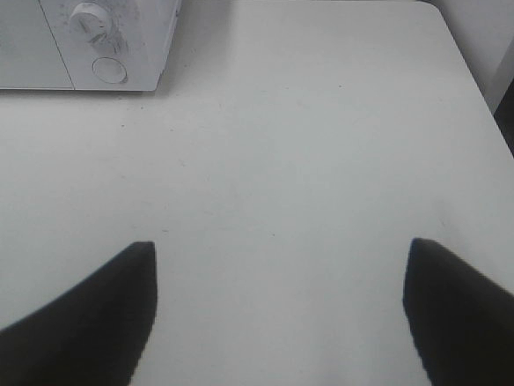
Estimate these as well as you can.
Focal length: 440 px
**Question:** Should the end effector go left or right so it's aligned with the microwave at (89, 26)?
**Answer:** left

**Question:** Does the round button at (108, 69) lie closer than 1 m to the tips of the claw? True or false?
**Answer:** True

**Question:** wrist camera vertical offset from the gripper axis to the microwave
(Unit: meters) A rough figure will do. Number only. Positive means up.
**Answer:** 0.04

